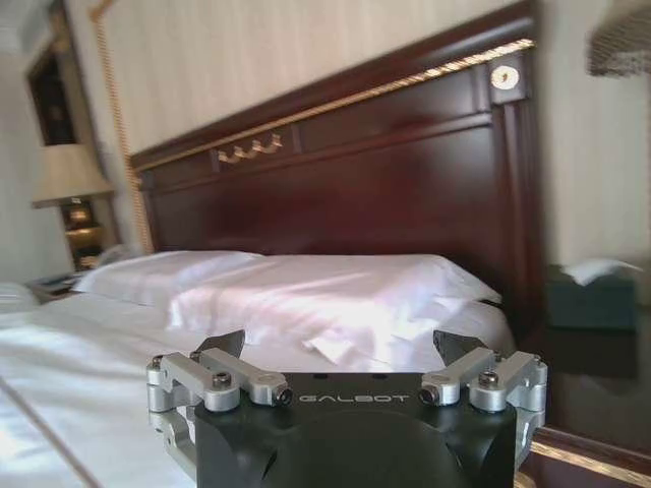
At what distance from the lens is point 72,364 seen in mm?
530

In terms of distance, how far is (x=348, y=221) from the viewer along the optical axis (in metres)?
1.23

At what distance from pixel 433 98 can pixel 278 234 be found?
2.392 ft

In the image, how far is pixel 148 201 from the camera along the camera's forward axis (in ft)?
6.76

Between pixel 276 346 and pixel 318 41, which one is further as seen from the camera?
pixel 318 41

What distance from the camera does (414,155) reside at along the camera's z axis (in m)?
1.03

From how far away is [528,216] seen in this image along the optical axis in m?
0.87

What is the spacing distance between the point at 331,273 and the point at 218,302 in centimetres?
28.9

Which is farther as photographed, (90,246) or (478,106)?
(90,246)

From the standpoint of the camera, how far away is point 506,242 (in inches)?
35.89

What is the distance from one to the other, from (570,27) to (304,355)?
844 millimetres

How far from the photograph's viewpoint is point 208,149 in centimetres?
161.5

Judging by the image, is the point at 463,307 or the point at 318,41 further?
the point at 318,41

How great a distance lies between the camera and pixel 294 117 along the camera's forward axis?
1.25 metres

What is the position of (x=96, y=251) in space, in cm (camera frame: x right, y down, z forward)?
(-133.4, 2.7, 234.9)

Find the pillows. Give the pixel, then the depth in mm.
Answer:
(306, 290), 844 mm

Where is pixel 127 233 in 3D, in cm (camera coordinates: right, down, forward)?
(-120.5, -8.6, 247.3)

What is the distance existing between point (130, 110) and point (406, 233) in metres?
1.73
